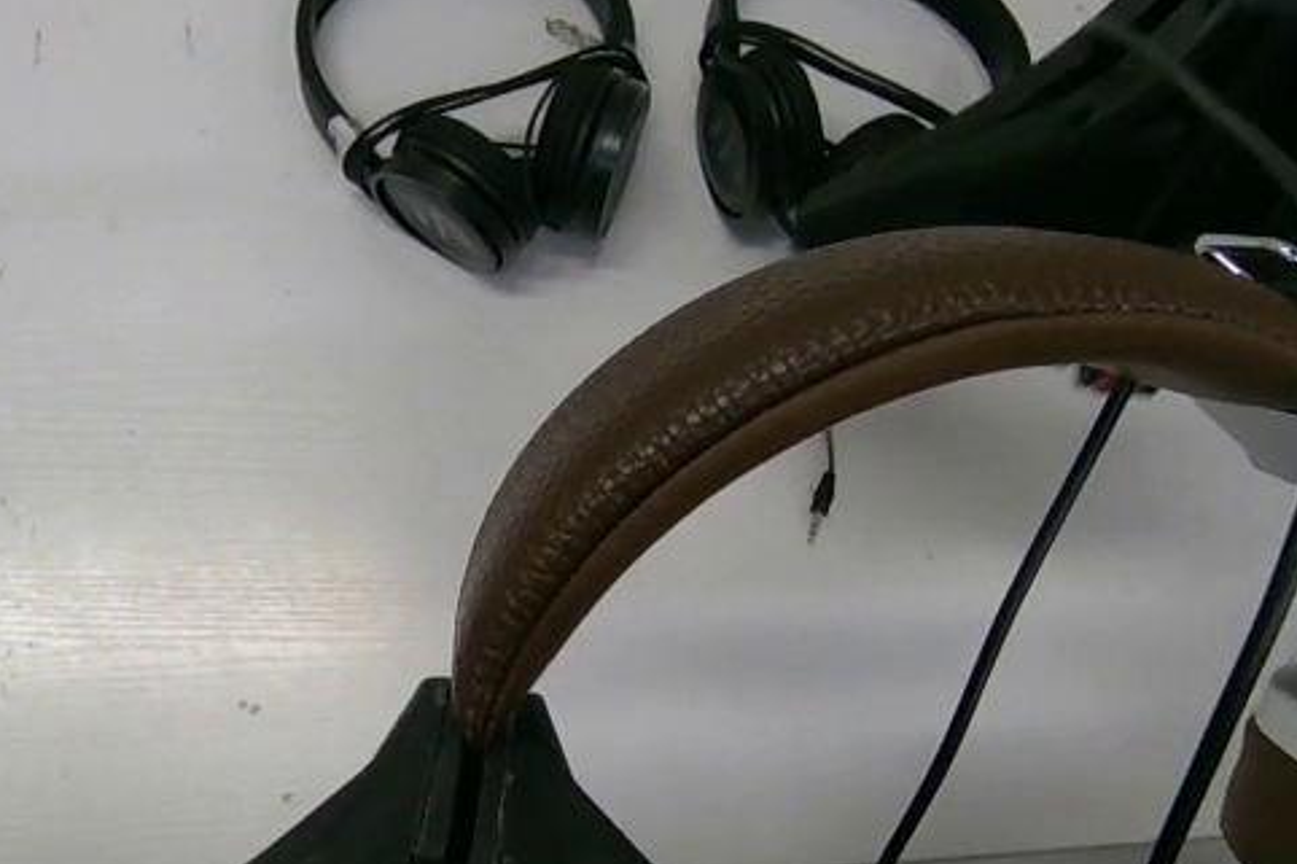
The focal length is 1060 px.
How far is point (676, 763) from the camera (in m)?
0.462
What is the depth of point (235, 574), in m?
0.445
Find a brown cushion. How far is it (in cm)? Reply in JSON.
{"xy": [1295, 830], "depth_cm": 16.0}
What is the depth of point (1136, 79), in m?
0.215
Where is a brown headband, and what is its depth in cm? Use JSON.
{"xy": [824, 337], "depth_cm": 10.4}
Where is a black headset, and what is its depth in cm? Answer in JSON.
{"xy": [469, 197], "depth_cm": 41.5}
